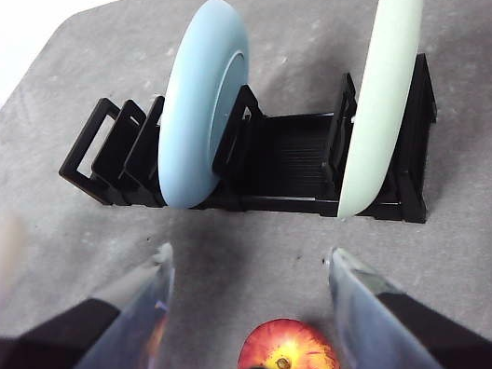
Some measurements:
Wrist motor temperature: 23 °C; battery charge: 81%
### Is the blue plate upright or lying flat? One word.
Upright

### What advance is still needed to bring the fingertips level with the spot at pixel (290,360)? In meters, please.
0.106

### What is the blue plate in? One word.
Rack

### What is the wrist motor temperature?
The wrist motor temperature is 23 °C.

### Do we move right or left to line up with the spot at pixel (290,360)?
right

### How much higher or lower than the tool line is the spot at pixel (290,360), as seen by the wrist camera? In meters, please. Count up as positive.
-0.145

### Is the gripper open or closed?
The gripper is open.

